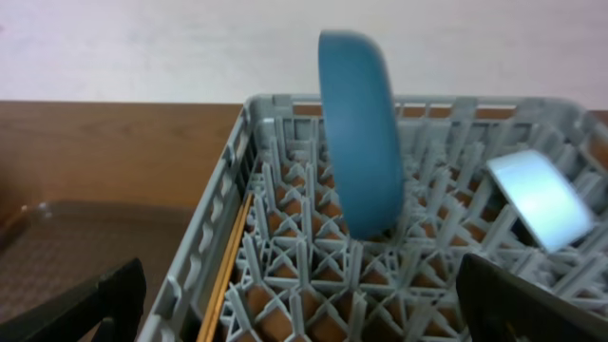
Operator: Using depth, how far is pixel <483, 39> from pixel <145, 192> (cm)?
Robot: 62
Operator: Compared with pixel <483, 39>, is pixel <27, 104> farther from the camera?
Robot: yes
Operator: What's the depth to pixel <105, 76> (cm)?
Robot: 67
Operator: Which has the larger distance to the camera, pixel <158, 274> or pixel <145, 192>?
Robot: pixel <145, 192>
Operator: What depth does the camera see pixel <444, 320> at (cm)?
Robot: 30
